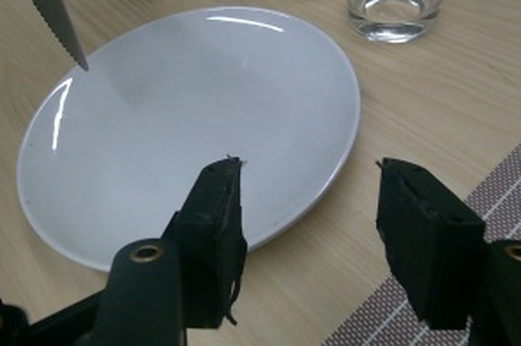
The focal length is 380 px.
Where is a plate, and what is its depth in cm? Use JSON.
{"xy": [223, 82], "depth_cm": 26.2}
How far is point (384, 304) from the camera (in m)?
0.169
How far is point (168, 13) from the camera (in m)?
0.334
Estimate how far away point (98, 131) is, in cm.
24.7
